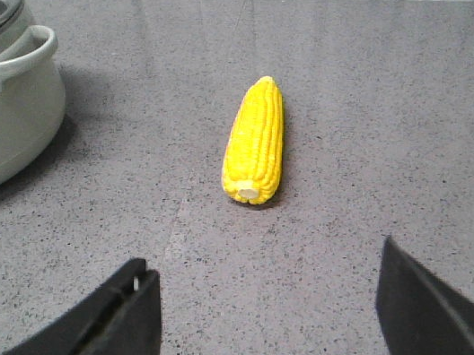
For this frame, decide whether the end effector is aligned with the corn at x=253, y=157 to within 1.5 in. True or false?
false
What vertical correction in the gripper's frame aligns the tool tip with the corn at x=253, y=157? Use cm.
5 cm down
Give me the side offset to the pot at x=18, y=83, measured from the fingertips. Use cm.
21 cm left
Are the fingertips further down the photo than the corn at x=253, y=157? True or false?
true
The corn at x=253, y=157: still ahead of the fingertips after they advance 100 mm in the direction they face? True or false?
true
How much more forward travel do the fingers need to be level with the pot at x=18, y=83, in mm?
roughly 274 mm
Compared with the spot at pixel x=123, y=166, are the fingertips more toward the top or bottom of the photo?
bottom
